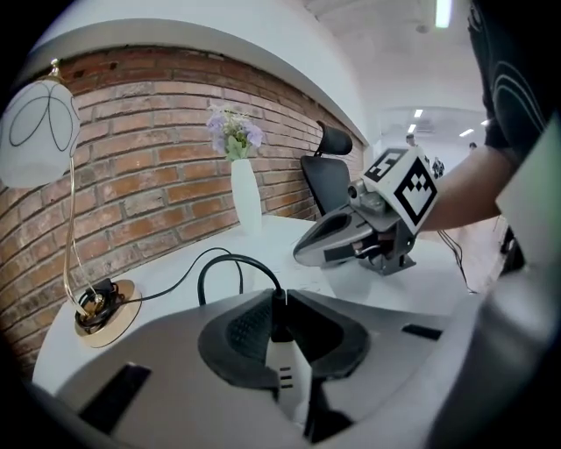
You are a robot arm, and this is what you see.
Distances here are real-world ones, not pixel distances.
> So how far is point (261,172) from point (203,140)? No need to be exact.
26 centimetres
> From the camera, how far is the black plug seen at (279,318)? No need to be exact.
10 centimetres
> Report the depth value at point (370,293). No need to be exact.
14 centimetres
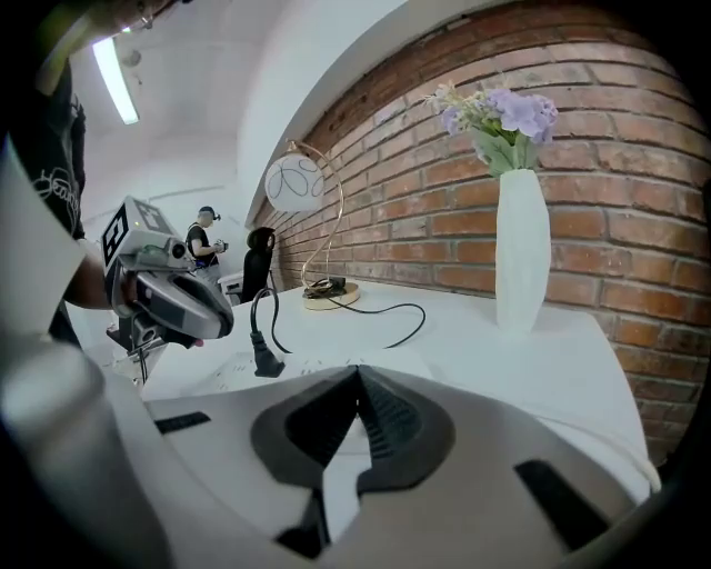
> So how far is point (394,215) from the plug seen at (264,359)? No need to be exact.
44 centimetres
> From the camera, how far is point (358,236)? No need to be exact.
58 centimetres
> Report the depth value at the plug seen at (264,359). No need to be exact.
14 centimetres
